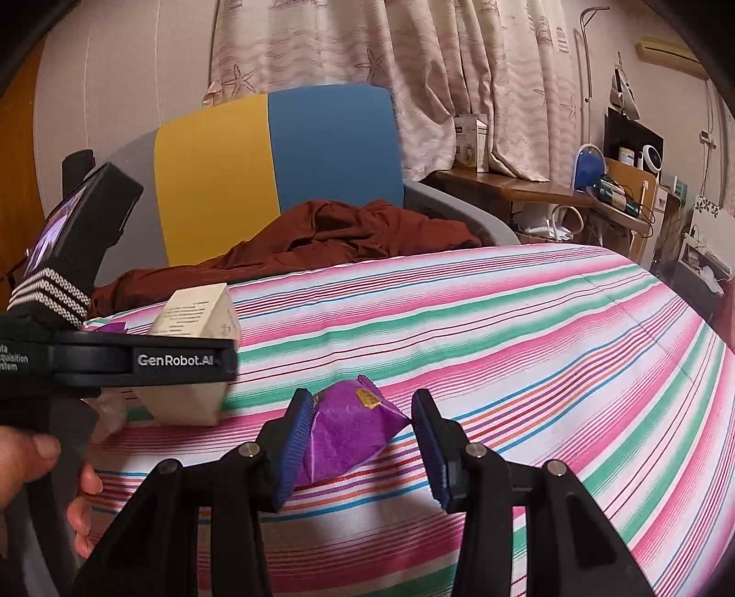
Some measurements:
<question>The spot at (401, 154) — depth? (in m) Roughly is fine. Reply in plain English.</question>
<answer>In camera coordinates, the spot at (401, 154) has a depth of 0.88 m.</answer>
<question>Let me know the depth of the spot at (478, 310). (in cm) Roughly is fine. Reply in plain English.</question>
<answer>Relative to the camera, the spot at (478, 310) sits at a depth of 24 cm.</answer>
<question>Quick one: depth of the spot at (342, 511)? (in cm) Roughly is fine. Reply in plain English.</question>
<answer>The range from the camera to the spot at (342, 511) is 11 cm.</answer>
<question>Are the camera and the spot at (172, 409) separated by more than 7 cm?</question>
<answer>yes</answer>
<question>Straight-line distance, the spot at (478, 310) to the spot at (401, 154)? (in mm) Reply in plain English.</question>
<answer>The spot at (478, 310) and the spot at (401, 154) sit about 868 mm from each other.</answer>
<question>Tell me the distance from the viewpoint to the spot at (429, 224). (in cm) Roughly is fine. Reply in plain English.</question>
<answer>The z-distance from the camera to the spot at (429, 224) is 48 cm.</answer>
